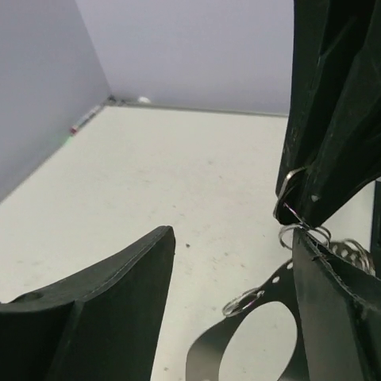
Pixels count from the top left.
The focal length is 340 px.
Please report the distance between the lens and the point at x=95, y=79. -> That's 100.1 centimetres.
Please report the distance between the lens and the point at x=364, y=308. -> That's 6.0 centimetres.
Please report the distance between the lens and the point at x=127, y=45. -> That's 92.3 centimetres.
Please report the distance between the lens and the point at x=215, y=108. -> That's 93.3 centimetres.
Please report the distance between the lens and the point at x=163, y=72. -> That's 93.1 centimetres.
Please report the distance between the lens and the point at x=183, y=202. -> That's 64.1 centimetres.
